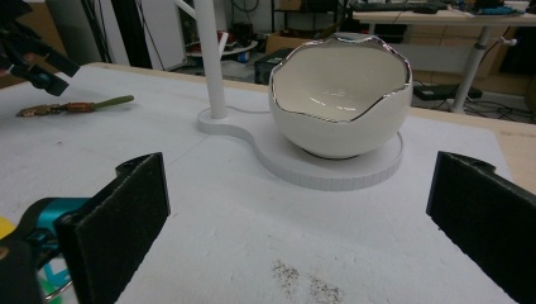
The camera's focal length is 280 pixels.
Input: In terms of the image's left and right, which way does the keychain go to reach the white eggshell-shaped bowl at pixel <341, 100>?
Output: right
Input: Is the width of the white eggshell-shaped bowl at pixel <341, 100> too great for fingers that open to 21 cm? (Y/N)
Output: N
